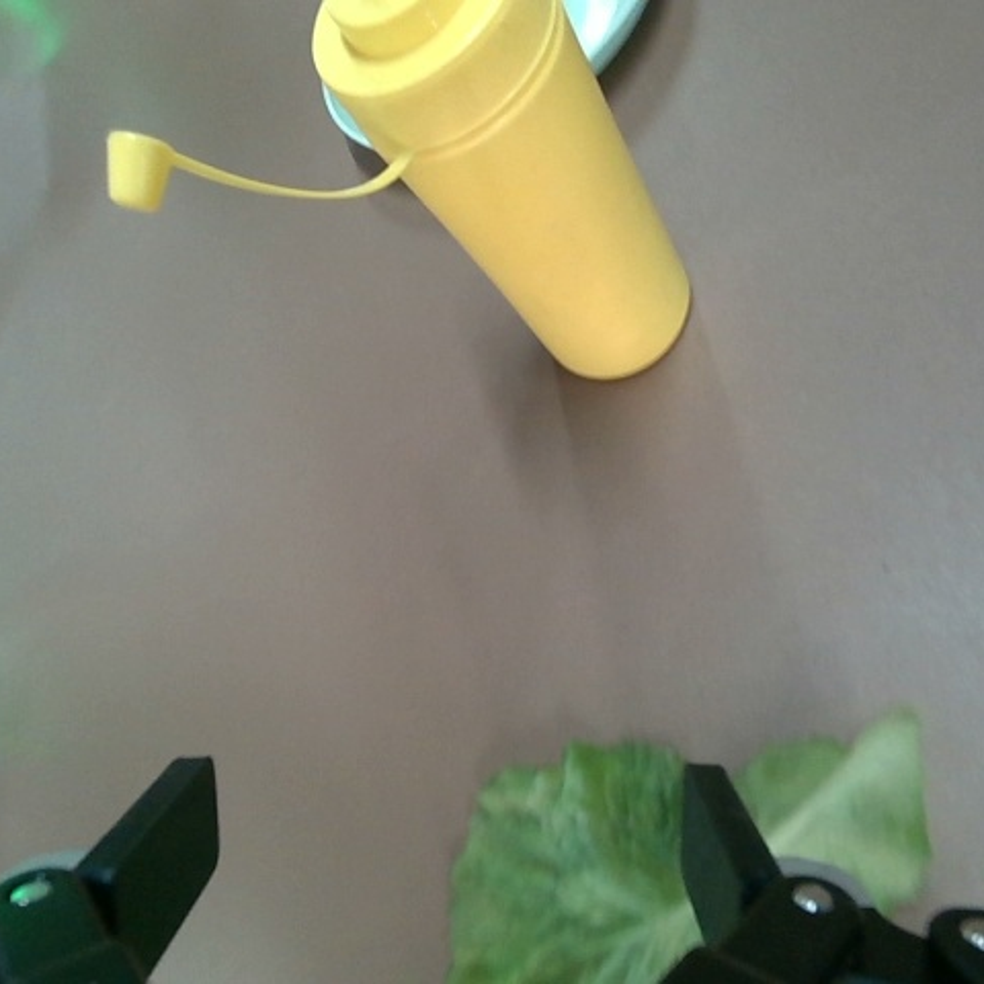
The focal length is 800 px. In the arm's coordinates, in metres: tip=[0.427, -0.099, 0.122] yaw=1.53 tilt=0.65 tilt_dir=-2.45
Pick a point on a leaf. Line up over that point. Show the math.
Leaf: at (825, 800)
Spot straight below the gripper: (640, 780)
Offset right in the picture ≈ 0.061 m
Offset up in the picture ≈ -0.007 m
Picture right, in the arm's axes = (cos(yaw), sin(yaw)) = (cos(1.53), sin(1.53)) = (0.041, 0.999)
Picture up, in the arm's axes = (-sin(yaw), cos(yaw)) = (-0.999, 0.041)
Move = offset right × picture right + offset up × picture up = 0.061 × (0.041, 0.999) + (-0.007) × (-0.999, 0.041) = (0.009, 0.061) m
Goal = tip + move = (0.427, -0.099) + (0.009, 0.061) = (0.436, -0.038) m
Length of the move = √(0.009² + 0.061²) = 0.062 m
Lined up to begin with (within 0.02 m)? 0.062 ≥ 0.02, so no
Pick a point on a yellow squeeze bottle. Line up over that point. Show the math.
Yellow squeeze bottle: at (478, 93)
Spot straight below the gripper: (640, 780)
Offset right in the picture ≈ 0.020 m, after correcting for the viewing angle (in raw pixels, the point is left of the landing spot)
Offset up in the picture ≈ 0.151 m
Picture right, in the arm's axes = (cos(yaw), sin(yaw)) = (cos(1.53), sin(1.53)) = (0.041, 0.999)
Picture up, in the arm's axes = (-sin(yaw), cos(yaw)) = (-0.999, 0.041)
Move = offset right × picture right + offset up × picture up = 0.020 × (0.041, 0.999) + 0.151 × (-0.999, 0.041) = (-0.150, 0.026) m
Goal = tip + move = (0.427, -0.099) + (-0.150, 0.026) = (0.277, -0.073) m
Length of the move = √((-0.150)² + 0.026²) = 0.152 m
Lined up to begin with (within 0.02 m)? 0.152 ≥ 0.02, so no
